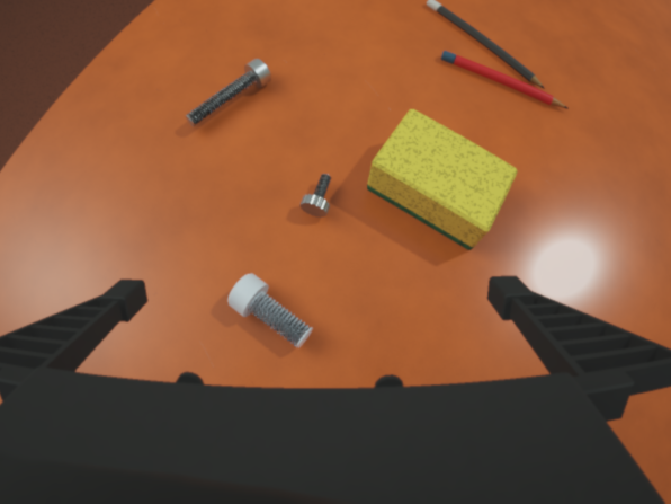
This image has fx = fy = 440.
[request] how far do I still have to push forward to be even with the bolt at pixel (316, 201)
[reply] Estimated 0.16 m.
[request] How far in front of the tool tip does the bolt at pixel (251, 78) sit along the gripper's pointing direction, ignoring sideways offset?
[reply] 0.23 m or so.
[request] Identify whether the pencil at pixel (484, 42) is left or right of the gripper in the image.
[reply] Right, as far as I can tell.
[request] How far laterally do the gripper fingers have to travel to be aligned with the bolt at pixel (267, 310)?
[reply] Roughly 0.04 m left.
[request] Tell me whether the sponge sits left of the fingers.
[reply] Nope
[request] Say how far the tool tip is from the pen at pixel (501, 78).
[reply] About 0.31 m.
